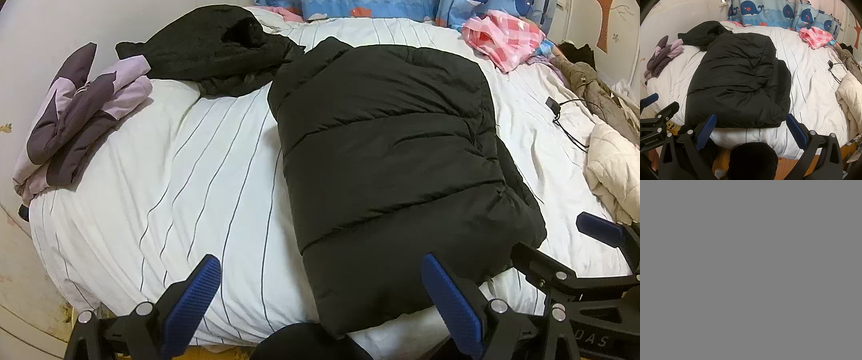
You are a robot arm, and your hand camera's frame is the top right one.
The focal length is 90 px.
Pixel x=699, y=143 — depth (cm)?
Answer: 6.1
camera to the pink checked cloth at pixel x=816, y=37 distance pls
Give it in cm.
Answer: 67.2
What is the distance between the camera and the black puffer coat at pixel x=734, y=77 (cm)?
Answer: 21.9
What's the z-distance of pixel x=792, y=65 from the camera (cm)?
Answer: 49.6
